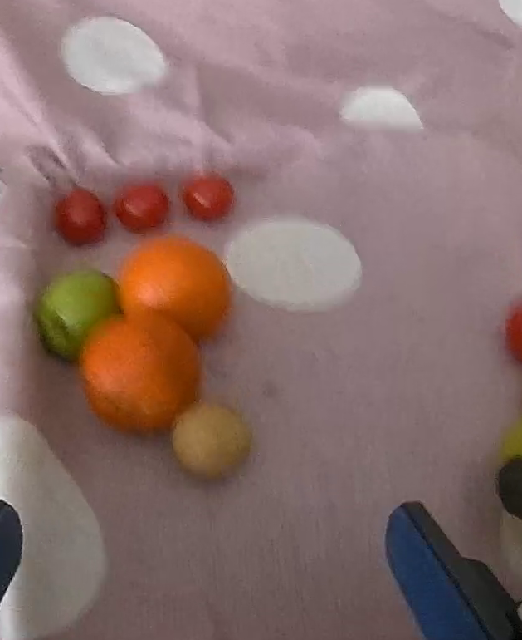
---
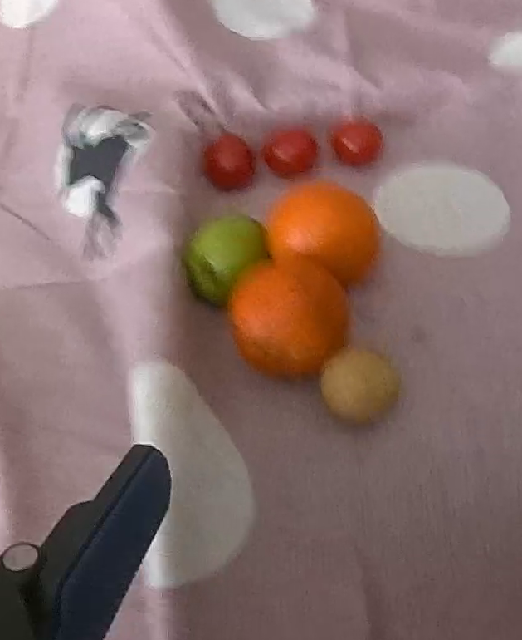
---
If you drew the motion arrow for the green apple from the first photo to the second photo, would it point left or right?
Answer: Right
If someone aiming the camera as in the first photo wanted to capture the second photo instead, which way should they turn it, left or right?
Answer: Left
